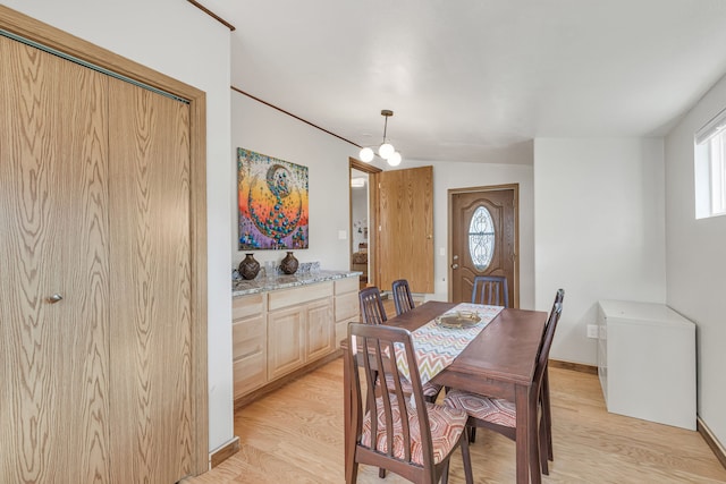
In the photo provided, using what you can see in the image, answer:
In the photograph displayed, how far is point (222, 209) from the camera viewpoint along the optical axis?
203cm

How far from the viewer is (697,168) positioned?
2379 mm

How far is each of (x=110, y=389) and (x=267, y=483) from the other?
92 centimetres

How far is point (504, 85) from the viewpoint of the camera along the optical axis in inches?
92.9

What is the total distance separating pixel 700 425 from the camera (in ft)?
7.48

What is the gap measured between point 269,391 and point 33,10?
2662 mm

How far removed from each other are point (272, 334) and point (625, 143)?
356cm

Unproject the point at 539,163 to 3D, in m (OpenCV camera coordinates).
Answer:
(1.76, -0.78, 3.48)

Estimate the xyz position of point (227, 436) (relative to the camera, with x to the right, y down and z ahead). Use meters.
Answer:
(-0.80, 1.16, 2.06)

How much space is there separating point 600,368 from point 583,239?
1159 mm

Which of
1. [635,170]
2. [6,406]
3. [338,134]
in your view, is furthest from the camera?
[338,134]

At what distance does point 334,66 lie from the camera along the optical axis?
7.77ft

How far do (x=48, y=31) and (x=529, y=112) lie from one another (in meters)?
2.95

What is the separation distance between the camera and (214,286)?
1.98 m

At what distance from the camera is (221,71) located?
2.03m

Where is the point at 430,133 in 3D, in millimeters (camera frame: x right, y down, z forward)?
(713, -1150, 3676)

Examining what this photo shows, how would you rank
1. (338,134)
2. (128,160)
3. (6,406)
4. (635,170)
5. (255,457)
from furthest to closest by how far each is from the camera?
(338,134) > (635,170) > (255,457) > (128,160) > (6,406)

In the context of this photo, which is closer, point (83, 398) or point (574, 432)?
point (83, 398)

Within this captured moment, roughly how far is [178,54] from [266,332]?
6.40 feet

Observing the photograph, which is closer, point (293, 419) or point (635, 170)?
point (293, 419)

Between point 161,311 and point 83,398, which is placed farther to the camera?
point 161,311

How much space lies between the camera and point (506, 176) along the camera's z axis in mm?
4840

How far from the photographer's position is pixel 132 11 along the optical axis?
5.22 feet
